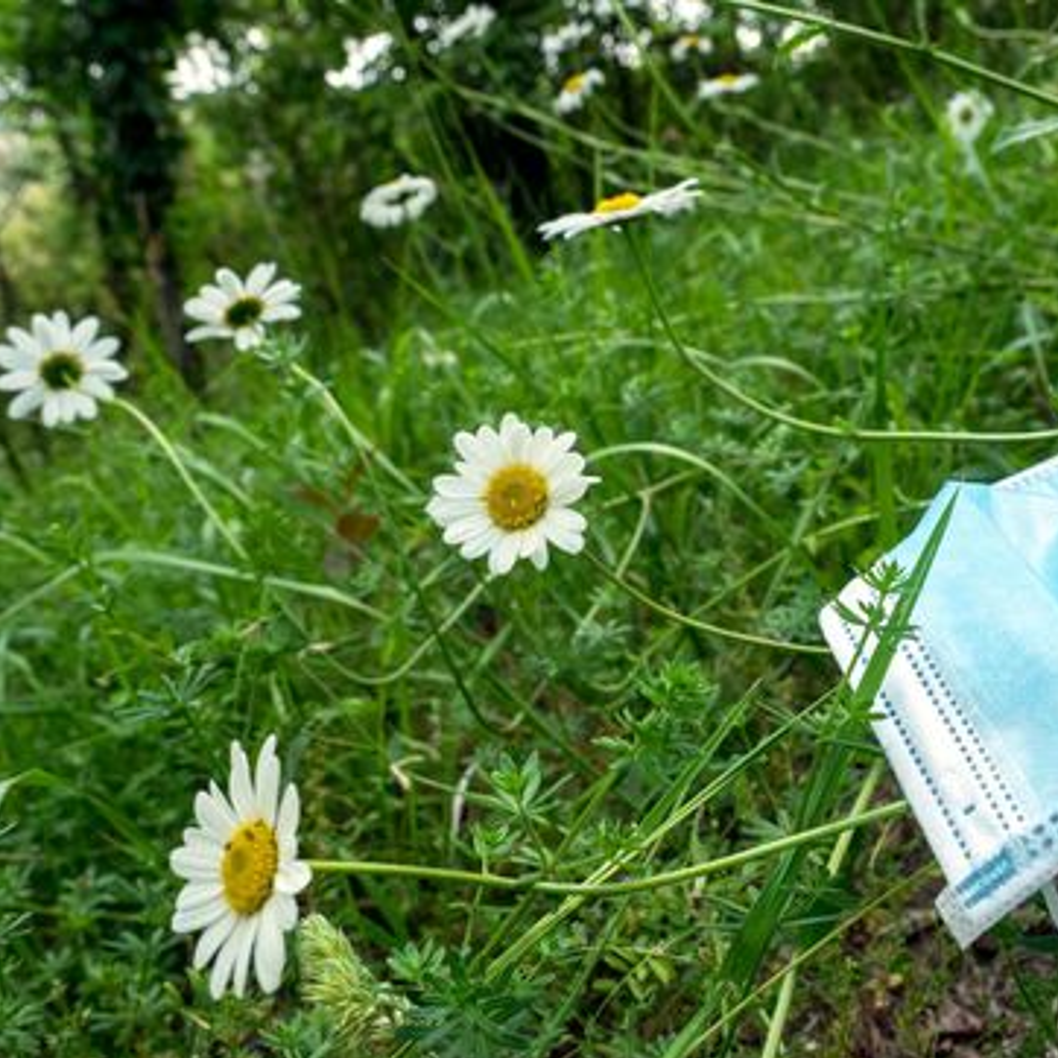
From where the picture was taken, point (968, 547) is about 0.45 meters away.
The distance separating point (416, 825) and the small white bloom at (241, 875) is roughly 0.18 meters.
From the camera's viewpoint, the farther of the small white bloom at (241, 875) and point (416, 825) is point (416, 825).
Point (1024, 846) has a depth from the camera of 0.37 meters.
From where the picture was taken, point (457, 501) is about 0.47 meters away.
